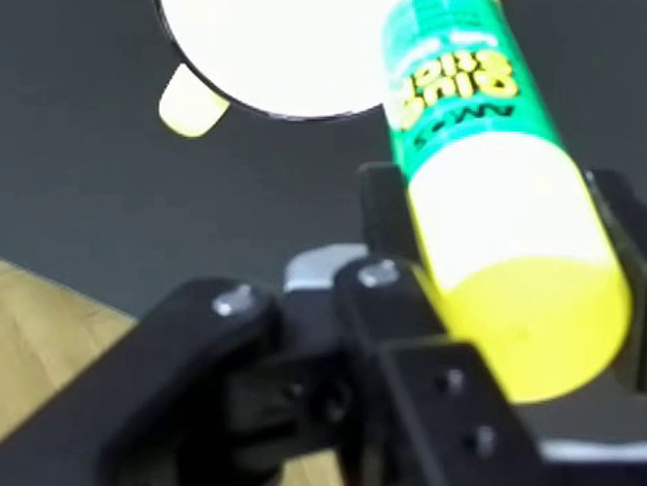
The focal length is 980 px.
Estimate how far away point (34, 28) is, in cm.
38.8
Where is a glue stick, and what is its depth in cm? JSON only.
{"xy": [526, 279], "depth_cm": 13.7}
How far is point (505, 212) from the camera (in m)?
0.14
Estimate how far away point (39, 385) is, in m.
1.39
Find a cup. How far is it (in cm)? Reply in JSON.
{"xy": [258, 31], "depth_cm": 30.2}
